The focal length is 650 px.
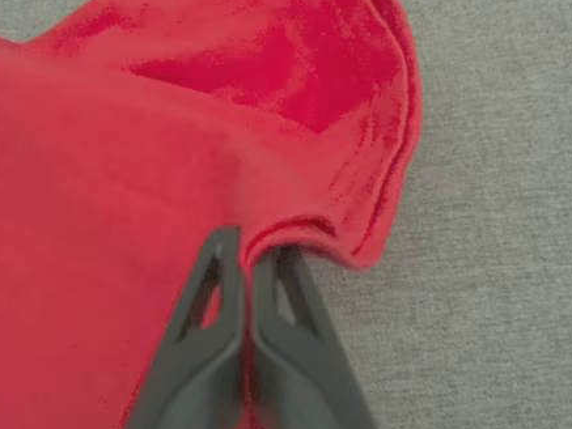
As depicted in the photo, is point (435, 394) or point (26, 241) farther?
point (435, 394)

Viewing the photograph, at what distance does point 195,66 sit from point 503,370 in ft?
0.416

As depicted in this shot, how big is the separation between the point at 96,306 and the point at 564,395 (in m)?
0.126

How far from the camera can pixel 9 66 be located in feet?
0.549

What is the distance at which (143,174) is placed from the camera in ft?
0.509

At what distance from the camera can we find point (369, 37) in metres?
0.196

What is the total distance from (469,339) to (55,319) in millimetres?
112

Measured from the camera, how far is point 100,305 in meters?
0.152

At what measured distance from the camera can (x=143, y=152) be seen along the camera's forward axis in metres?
0.156

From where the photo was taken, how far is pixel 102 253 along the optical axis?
0.154m

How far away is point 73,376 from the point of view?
15.0 centimetres

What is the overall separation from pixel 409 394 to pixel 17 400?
102 mm

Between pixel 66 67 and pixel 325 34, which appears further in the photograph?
pixel 325 34

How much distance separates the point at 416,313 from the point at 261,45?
9.5 cm

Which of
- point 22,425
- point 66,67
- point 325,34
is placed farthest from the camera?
point 325,34

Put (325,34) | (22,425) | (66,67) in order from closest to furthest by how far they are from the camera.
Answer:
(22,425)
(66,67)
(325,34)

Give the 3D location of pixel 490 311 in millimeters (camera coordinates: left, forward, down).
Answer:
(-57, 190, 28)

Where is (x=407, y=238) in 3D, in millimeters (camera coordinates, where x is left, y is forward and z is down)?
(-36, 198, 7)

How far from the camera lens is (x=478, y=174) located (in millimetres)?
207

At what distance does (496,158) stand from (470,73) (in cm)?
3.4

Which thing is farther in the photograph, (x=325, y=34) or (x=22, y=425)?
(x=325, y=34)

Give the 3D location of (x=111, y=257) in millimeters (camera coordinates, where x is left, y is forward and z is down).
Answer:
(42, 153, 10)

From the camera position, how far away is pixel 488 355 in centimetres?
18.5
